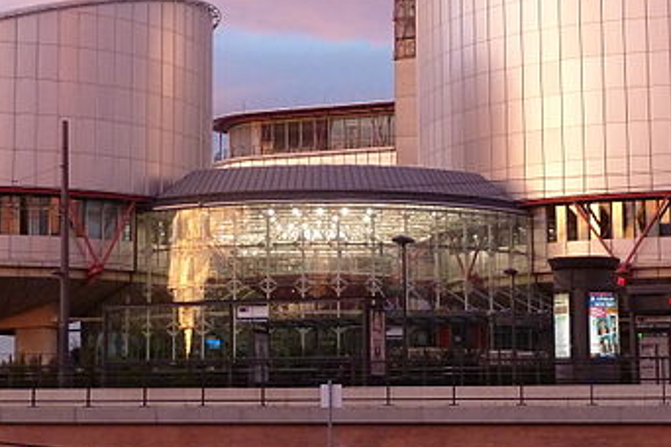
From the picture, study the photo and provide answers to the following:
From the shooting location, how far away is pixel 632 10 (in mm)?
78567

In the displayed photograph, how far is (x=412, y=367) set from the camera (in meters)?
42.4

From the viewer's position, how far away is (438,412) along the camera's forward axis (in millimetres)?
32467

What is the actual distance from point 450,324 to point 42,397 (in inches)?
732

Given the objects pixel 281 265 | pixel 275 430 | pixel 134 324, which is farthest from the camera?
pixel 281 265

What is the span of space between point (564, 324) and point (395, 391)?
5745 mm

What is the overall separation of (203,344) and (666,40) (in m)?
33.5

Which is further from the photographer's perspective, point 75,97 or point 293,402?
point 75,97

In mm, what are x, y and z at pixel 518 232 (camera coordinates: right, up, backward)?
(9430, -451, -78657)

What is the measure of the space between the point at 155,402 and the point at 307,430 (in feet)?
17.0

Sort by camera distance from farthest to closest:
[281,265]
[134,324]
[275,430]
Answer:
[281,265] → [134,324] → [275,430]

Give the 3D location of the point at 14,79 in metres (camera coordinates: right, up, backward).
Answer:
(-15.96, 7.17, -75.77)

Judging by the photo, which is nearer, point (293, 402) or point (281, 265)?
point (293, 402)

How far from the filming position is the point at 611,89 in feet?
258

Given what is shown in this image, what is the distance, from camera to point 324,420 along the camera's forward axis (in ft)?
108

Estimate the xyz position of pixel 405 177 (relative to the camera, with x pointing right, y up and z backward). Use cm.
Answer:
(350, 232, -7675)

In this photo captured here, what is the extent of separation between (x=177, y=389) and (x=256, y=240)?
34.4 meters

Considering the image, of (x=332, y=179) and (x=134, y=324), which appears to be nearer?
(x=134, y=324)

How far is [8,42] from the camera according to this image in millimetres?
75794

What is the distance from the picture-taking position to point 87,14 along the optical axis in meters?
77.9

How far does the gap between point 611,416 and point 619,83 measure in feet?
162

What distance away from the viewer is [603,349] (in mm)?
40088

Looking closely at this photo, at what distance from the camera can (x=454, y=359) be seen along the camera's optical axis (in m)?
45.4
